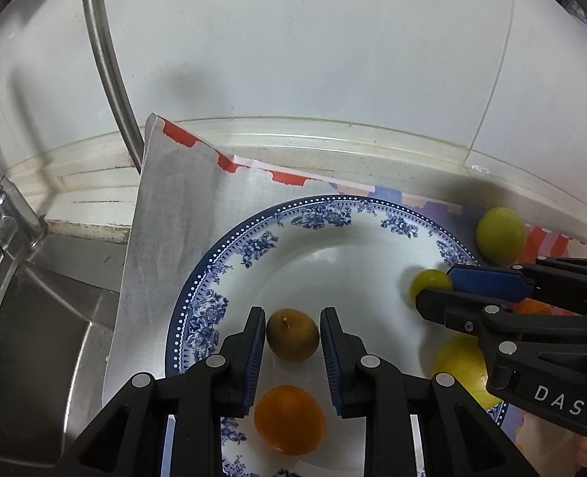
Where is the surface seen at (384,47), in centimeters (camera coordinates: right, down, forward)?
(5.9, -12.7, 12.2)

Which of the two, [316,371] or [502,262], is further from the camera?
[502,262]

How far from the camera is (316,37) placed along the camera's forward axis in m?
0.124

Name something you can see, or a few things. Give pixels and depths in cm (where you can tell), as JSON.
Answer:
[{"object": "white tiled wall", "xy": [296, 56], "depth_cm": 13.7}, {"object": "steel sink", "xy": [38, 300]}, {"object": "blue-and-white floral plate", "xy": [255, 247], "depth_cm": 16.1}, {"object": "small brown round fruit", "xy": [292, 335], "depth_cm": 9.7}, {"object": "orange fruit", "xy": [290, 419], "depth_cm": 8.4}]

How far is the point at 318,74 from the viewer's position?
0.479 feet

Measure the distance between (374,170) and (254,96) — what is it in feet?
0.356

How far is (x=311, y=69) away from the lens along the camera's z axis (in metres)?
0.144

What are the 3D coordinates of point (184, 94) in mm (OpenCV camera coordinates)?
(-86, -116, 163)

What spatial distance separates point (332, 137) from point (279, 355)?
6.13 inches

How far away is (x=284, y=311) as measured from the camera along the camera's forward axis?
4.17 inches

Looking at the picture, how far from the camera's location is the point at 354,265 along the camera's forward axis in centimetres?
16.0

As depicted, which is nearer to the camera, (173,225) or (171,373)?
(171,373)

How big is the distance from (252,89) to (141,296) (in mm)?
156

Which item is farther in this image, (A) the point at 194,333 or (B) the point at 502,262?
(B) the point at 502,262

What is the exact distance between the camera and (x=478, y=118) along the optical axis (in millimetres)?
142

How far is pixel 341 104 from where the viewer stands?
16.2 centimetres

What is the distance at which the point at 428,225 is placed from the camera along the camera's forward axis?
0.570 feet

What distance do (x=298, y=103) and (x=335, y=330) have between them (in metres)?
0.155
